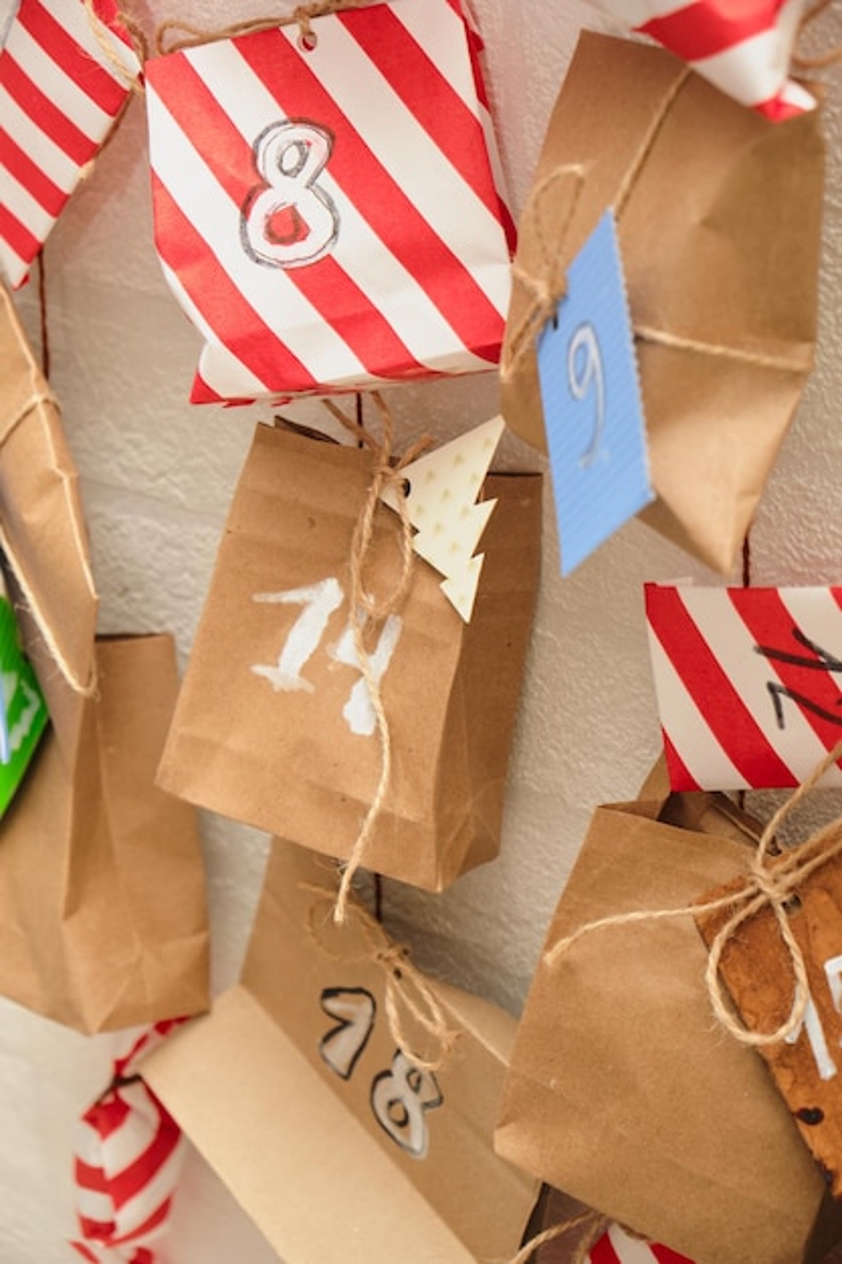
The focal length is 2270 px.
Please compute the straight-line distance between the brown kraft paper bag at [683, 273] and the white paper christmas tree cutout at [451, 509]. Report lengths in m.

0.130

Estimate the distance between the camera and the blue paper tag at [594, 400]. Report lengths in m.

0.547

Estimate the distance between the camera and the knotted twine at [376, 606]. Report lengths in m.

0.661

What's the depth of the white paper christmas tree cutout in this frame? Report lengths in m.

0.648

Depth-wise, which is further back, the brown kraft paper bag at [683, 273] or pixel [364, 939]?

pixel [364, 939]

